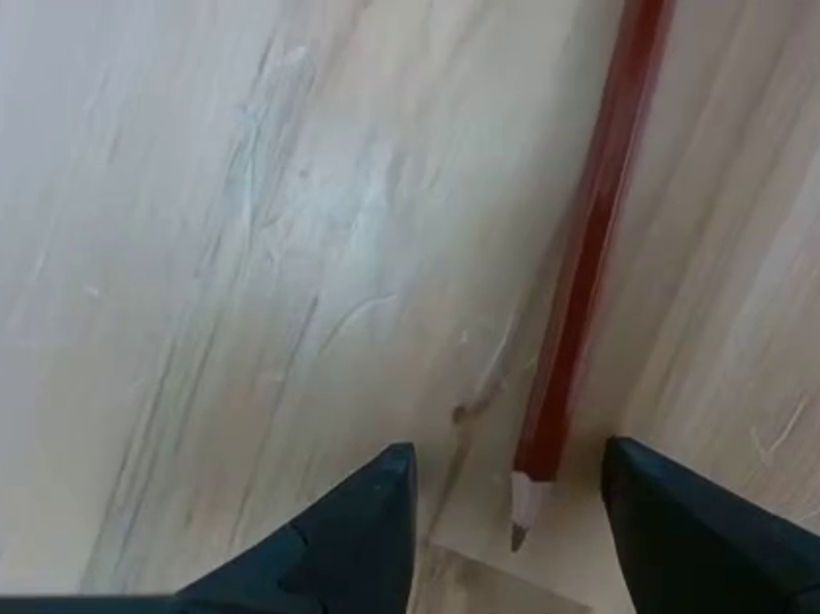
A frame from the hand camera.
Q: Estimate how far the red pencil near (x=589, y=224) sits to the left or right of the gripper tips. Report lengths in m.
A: For the red pencil near (x=589, y=224): 0.011 m right.
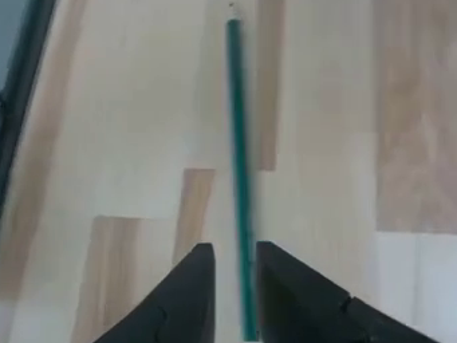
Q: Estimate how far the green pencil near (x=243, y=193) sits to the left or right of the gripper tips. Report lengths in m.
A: For the green pencil near (x=243, y=193): 0.015 m right.
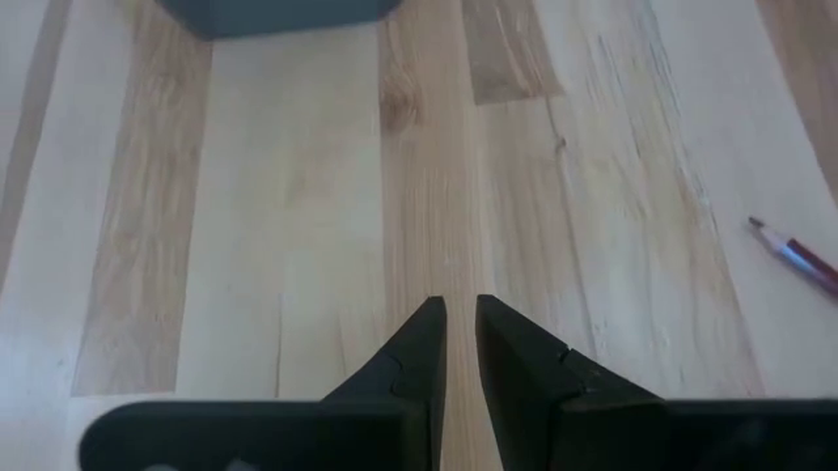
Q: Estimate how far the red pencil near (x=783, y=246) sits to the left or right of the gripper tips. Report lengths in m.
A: For the red pencil near (x=783, y=246): 0.128 m right.
